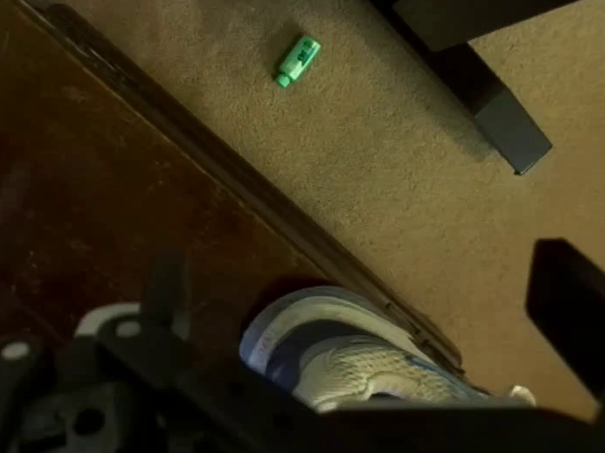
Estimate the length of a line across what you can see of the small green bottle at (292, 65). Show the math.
True size ≈ 10.3 cm
Endpoints: (277, 84), (315, 39)
Apparent size = √((315 - 277)² + (84 - 39)²) = 59 px
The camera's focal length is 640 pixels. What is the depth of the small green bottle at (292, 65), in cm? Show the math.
Depth = focal length × true size / apparent size = 640 × 10.3 / 59 = 111.7 cm
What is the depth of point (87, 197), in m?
0.378
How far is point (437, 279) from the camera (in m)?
1.192
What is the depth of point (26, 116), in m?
0.371
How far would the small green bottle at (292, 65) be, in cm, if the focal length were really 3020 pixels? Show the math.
Depth = focal length × true size / apparent size = 3020 × 10.3 / 59 = 527.2 cm
